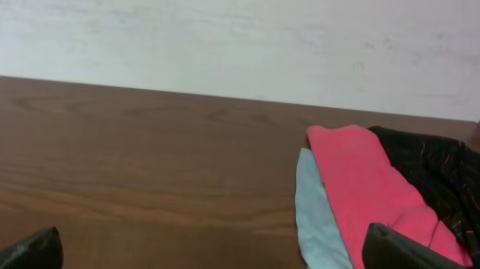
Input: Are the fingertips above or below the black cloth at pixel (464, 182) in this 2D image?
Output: In the 2D image, the fingertips are below the black cloth at pixel (464, 182).
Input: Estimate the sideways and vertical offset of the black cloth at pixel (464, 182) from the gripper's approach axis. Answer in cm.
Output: The gripper should go 31.1cm to the right and 13.3cm down.
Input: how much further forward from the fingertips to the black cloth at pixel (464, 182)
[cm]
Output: I'd say 24.9cm.
